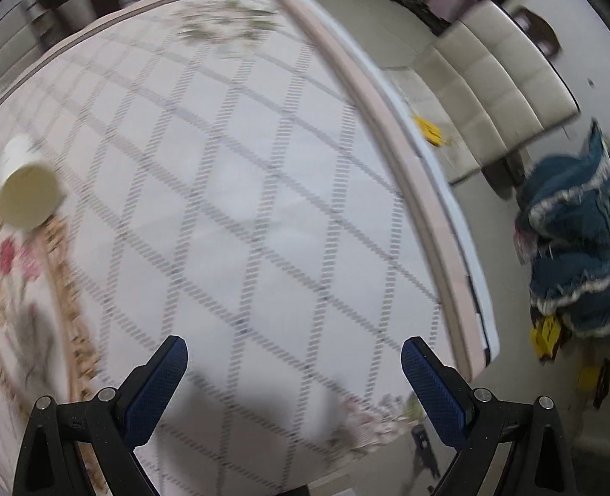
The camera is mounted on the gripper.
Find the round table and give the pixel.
(253,188)
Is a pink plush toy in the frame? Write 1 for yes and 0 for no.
0
